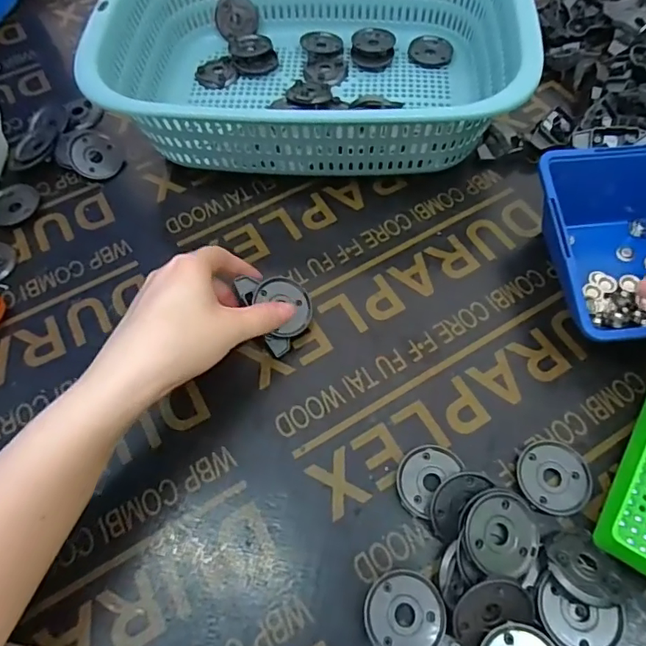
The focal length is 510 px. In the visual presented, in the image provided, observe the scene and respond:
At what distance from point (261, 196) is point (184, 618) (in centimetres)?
30.8

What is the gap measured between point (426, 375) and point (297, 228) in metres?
0.161

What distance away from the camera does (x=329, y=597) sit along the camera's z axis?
11.50 inches

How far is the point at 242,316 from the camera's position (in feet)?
1.034

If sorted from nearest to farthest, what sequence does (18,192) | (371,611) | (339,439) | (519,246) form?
1. (371,611)
2. (339,439)
3. (519,246)
4. (18,192)

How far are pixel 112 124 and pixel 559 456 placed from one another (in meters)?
0.479

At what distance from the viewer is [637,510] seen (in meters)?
0.294

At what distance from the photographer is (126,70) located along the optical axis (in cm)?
42.7

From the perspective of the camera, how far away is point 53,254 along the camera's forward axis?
41.8 centimetres

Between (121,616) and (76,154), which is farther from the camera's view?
(76,154)

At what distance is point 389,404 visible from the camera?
1.129ft

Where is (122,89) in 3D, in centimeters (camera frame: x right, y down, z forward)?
(-16.4, -19.2, 42.1)

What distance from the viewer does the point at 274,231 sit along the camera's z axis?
1.377ft

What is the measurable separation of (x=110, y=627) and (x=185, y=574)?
46mm

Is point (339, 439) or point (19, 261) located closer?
point (339, 439)

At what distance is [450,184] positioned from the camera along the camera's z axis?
430mm

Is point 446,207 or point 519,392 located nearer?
point 519,392

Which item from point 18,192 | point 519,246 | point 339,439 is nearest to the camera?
point 339,439

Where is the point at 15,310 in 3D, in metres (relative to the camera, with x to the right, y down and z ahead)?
(-0.230, -0.010, 0.392)

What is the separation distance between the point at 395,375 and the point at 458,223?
14.4 centimetres

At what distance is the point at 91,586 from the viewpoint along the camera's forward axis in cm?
30.3

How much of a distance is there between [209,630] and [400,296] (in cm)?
24.3

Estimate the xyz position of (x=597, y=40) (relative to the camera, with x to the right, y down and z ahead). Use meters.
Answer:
(0.278, -0.287, 0.504)
